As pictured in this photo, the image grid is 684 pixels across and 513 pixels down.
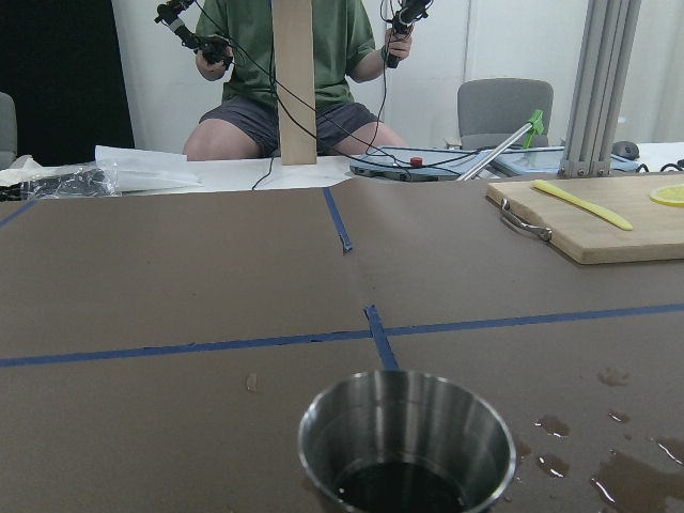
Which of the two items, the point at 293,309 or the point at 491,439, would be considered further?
the point at 293,309

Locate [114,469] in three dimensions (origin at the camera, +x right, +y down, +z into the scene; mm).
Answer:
(-117, 108, 254)

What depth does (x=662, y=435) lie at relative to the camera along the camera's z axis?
269 mm

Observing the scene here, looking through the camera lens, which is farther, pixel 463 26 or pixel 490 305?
pixel 463 26

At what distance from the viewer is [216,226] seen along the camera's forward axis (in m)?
0.585

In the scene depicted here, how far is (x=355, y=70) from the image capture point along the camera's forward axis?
5.454 feet

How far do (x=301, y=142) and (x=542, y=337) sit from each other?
1020 millimetres

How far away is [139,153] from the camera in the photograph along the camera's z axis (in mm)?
1098

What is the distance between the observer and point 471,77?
2.594m

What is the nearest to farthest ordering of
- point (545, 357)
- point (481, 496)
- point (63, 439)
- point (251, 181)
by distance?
point (481, 496), point (63, 439), point (545, 357), point (251, 181)

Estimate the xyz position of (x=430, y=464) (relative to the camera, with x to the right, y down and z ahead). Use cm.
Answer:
(4.0, 9.3, 22.5)

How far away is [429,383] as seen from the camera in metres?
0.226

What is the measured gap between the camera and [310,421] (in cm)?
22.0

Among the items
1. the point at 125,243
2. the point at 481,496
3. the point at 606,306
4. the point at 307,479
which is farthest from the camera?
the point at 125,243

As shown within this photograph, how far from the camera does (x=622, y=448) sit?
0.261m

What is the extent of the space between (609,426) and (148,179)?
1.011m

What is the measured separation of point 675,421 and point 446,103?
2.549 meters

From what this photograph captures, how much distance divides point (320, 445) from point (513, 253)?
341mm

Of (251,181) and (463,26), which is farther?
(463,26)

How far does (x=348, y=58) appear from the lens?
1642mm

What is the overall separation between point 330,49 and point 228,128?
1.430 ft

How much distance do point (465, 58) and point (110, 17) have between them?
66.11 inches

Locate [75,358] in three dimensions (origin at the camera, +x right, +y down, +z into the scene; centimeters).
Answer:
(-18.5, 6.9, 34.4)
